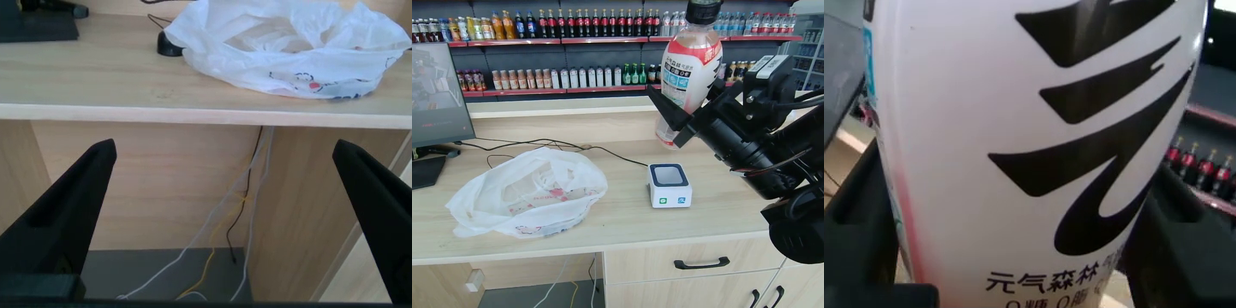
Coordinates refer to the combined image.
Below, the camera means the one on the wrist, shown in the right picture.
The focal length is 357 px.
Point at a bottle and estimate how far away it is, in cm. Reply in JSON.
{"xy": [1033, 122], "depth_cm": 5.9}
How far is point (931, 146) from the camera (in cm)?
6.2
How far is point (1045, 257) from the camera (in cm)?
7.2
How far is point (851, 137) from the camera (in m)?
0.70
